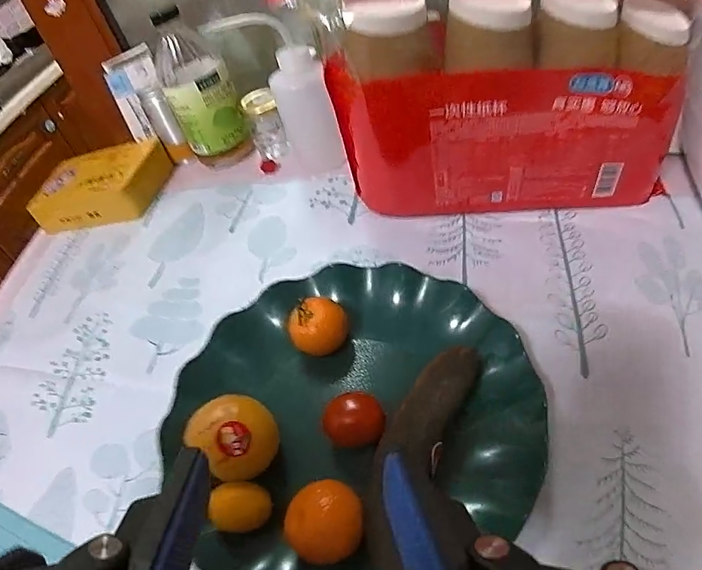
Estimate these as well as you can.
Distance from camera to the blackened banana located at x=434, y=400: does it exceed 10 centimetres? Return a boolean.
true
Estimate, in the real 3D scene, the distance from the yellow box located at x=98, y=186 to the red tomato located at x=353, y=418. (in cm) Spell it out.
forty centimetres
From this vantage point, how far off is the sticker located at x=232, y=435 (cm)? Spell it out.
twenty-three centimetres
Camera distance of the surface at x=530, y=386 (cm)? Spell it out.
twenty-five centimetres
What depth does the camera see the dark green scalloped plate located at x=505, y=422 at (cm)? Spell it out.
twenty-five centimetres
